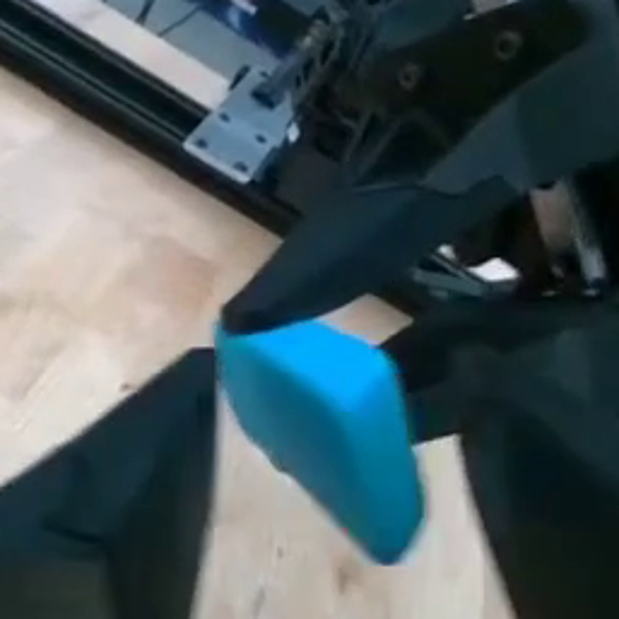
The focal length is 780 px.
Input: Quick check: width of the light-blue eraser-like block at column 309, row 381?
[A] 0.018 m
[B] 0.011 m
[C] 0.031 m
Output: C
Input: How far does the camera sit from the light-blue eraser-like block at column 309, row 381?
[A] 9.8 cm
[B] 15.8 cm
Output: A
